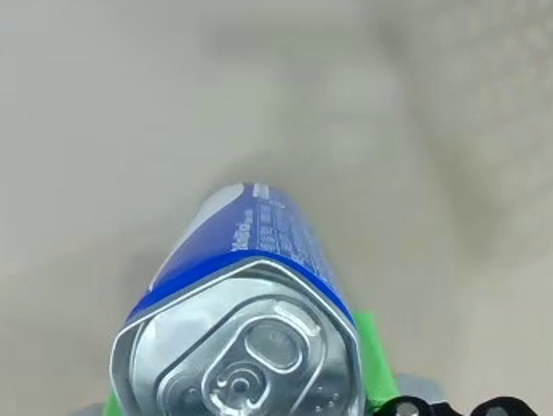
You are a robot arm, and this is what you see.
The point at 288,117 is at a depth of 24 cm.
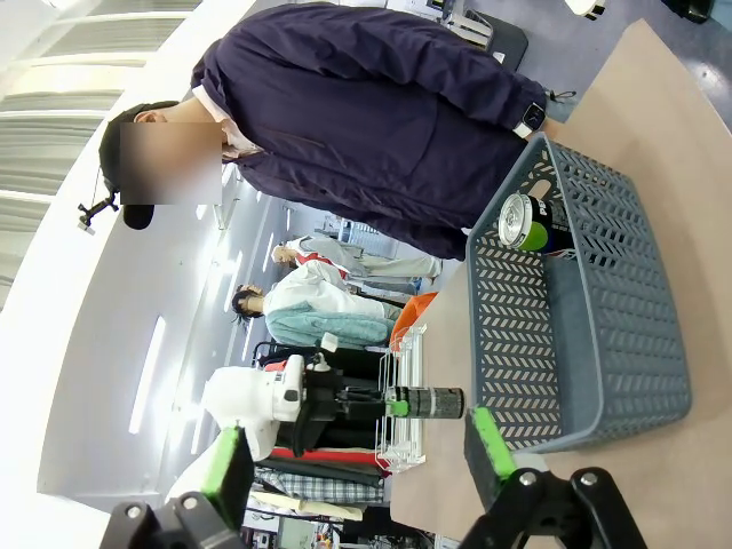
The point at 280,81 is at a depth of 67 cm.
